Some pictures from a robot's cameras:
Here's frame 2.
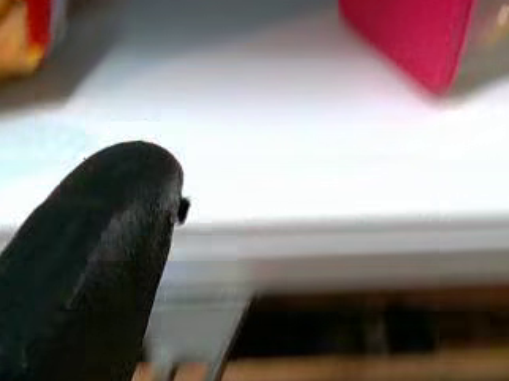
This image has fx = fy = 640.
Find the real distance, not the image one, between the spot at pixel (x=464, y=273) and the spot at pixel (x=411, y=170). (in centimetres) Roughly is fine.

5 cm

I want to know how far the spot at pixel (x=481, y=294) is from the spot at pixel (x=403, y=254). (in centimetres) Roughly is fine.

4 cm

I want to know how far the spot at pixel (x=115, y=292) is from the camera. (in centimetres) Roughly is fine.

8 cm

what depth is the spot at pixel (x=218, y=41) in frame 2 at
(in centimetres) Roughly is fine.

33 cm

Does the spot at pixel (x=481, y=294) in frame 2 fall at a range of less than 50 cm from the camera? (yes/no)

Yes

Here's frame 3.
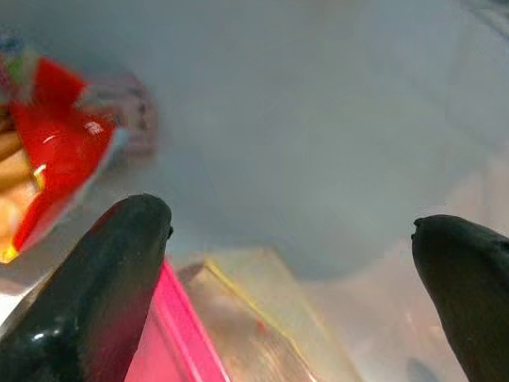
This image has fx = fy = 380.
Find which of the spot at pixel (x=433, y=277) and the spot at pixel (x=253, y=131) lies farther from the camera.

The spot at pixel (x=253, y=131)

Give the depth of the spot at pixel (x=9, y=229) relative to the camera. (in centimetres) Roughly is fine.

13 cm

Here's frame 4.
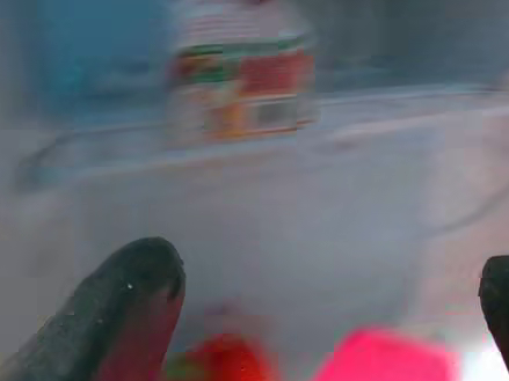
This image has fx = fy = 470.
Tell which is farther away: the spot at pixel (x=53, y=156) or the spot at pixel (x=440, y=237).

The spot at pixel (x=440, y=237)

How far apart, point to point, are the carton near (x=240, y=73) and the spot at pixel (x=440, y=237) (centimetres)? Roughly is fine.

27 cm

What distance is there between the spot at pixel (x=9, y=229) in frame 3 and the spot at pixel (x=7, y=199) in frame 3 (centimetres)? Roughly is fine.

1 cm

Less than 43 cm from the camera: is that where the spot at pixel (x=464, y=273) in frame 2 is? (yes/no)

Yes

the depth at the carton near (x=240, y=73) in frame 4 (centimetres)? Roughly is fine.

24 cm

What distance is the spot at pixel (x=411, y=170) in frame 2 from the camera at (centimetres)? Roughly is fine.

26 cm

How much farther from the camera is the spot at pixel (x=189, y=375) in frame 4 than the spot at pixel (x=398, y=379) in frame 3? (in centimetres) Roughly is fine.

4 cm

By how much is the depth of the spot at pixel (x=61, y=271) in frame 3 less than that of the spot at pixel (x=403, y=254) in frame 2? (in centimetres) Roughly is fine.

16 cm

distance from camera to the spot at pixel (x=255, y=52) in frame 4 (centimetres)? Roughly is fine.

23 cm

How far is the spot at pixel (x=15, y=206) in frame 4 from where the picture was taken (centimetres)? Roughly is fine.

19 cm

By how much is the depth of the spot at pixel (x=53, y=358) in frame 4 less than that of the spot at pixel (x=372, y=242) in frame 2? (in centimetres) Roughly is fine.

17 cm

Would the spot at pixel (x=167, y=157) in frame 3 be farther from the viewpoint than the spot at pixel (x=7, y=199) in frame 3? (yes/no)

Yes

